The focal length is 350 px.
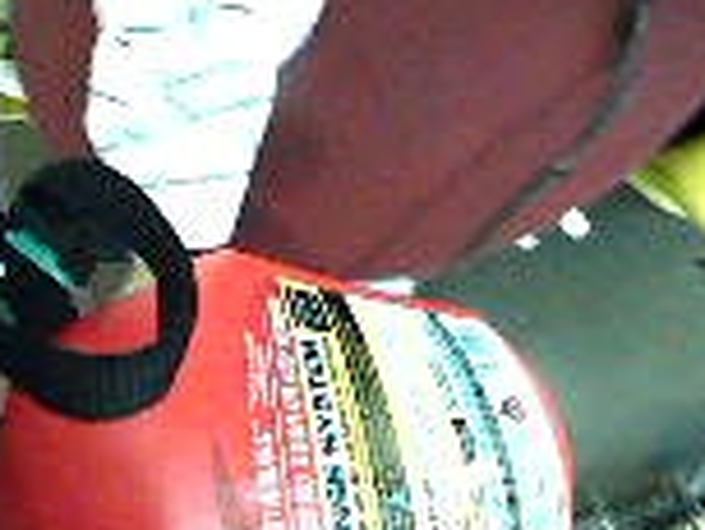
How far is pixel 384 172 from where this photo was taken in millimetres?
264

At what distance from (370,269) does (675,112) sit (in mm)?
299

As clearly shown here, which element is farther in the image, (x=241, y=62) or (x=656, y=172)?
(x=656, y=172)

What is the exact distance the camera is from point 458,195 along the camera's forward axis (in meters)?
0.260

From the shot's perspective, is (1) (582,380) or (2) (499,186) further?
(1) (582,380)

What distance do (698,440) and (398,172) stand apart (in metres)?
2.323

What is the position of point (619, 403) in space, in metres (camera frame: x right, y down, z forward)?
(1.165, 0.683, 1.233)

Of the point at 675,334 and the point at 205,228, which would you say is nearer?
the point at 205,228

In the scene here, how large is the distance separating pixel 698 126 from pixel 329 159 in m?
0.823

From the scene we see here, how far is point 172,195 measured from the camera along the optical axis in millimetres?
298

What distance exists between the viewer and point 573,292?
3.595 feet

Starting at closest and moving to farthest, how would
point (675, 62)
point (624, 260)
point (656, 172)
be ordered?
point (675, 62) < point (656, 172) < point (624, 260)

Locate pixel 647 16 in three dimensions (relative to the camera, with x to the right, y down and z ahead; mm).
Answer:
(205, -182, 151)

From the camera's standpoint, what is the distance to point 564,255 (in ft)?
3.450

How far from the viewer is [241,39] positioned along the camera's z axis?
0.209 meters

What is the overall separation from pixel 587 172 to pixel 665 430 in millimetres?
1959

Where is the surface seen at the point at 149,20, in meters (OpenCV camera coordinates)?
(-0.154, -0.162, 0.196)

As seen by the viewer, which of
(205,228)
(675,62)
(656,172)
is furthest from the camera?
(656,172)

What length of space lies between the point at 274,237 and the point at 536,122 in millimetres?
241

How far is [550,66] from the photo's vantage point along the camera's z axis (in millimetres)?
197

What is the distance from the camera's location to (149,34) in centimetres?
20.3

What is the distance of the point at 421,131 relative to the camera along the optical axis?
0.242m

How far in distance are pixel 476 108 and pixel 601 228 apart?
1052 millimetres
